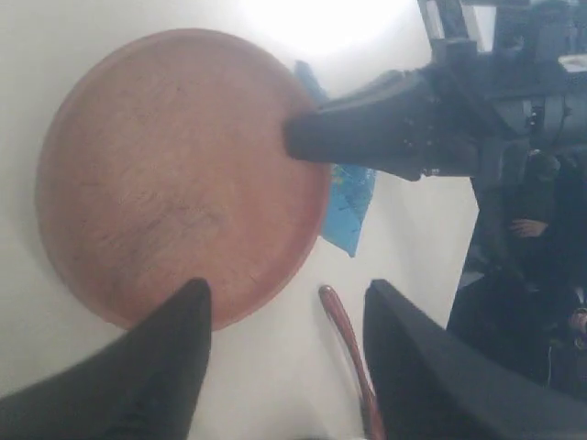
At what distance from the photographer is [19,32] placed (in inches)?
8.37

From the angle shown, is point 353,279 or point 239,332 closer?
point 239,332

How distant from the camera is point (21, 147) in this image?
20.6cm

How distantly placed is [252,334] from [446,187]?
47.7cm

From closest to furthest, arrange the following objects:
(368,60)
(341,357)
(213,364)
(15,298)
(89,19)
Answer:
(15,298)
(89,19)
(213,364)
(341,357)
(368,60)

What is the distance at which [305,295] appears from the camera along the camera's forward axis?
1.201 ft

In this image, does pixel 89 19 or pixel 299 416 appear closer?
pixel 89 19

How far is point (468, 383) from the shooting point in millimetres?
69

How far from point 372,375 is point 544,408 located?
5.5 cm

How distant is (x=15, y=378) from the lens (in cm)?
19.1

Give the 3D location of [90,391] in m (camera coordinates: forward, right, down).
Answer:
(0.063, -0.028, 0.027)

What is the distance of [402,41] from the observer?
24.45 inches

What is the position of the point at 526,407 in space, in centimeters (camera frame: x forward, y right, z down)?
(6.1, 3.2, 2.8)

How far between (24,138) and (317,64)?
0.284m

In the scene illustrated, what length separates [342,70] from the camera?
1.543 ft

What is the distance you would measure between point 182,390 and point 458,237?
0.669m

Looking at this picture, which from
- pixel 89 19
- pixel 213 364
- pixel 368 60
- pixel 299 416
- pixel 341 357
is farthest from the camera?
pixel 368 60

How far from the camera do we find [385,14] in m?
0.585

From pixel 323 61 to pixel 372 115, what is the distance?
259 mm

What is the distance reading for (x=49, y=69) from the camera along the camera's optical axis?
0.221 m

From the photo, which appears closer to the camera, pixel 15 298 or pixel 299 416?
pixel 15 298

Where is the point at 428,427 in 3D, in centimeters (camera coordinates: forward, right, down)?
(7.5, 2.2, 3.7)

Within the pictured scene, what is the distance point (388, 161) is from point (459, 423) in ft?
0.499
